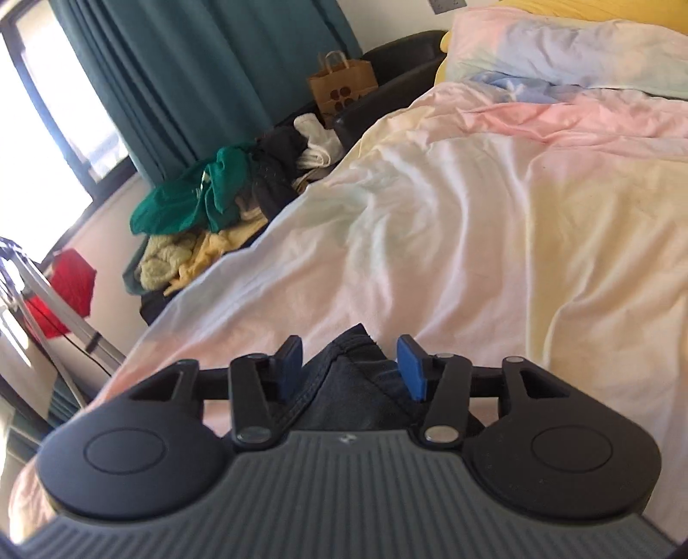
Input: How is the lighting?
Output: Daylight, with the window overexposed.
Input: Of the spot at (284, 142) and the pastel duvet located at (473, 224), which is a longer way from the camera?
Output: The spot at (284, 142) is the farther one.
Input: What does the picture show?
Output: A gripper is over a bed with pastel bedding and a dark piece of fabric on it, with a pile of clothes, a paper bag and a curtained window behind.
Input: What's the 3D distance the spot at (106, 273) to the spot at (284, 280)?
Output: I'd say 5 ft.
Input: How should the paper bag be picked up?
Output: Lift it gently by its handles so the paper doesn't tear.
